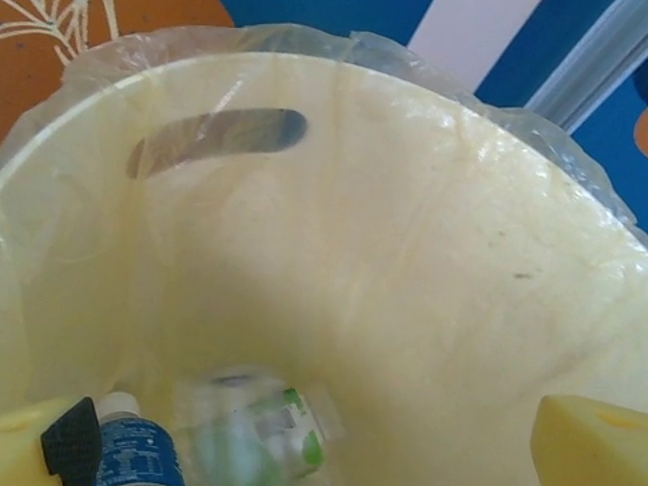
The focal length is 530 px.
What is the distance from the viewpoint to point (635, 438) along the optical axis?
0.075 m

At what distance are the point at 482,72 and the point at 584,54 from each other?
11.6 centimetres

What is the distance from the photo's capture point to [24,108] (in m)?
0.209

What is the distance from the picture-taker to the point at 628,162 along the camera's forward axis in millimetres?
470

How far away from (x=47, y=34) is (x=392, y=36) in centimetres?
18.6

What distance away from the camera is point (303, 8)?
9.76 inches

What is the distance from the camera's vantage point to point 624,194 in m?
0.479

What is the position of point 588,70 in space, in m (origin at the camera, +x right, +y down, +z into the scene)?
(0.229, -0.150, 0.455)

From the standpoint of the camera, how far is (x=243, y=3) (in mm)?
229

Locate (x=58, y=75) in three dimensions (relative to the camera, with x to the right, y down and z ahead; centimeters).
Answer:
(-10.8, -6.8, 20.6)

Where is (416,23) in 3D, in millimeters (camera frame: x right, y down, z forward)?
(54, -129, 305)

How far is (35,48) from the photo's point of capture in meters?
0.192

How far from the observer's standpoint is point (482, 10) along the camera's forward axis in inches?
12.96

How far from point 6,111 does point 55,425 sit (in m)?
0.175

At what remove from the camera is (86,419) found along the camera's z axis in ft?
0.293
